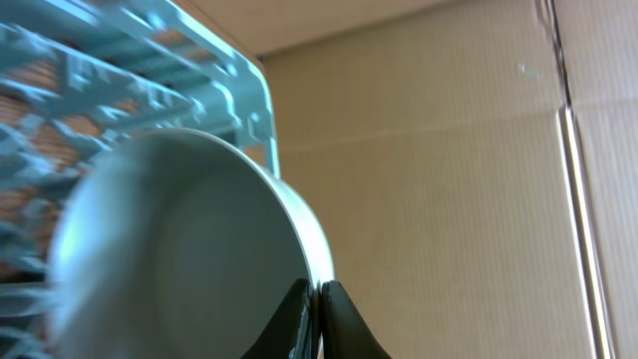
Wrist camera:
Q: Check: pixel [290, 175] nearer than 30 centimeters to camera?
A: no
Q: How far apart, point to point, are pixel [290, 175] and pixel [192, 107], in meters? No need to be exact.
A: roughly 0.24 meters
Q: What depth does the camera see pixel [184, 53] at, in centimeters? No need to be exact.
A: roughly 26 centimeters
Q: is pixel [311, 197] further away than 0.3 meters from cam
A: yes
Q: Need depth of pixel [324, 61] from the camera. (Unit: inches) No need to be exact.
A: roughly 21 inches
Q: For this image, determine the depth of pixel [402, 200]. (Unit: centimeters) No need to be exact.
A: roughly 49 centimeters
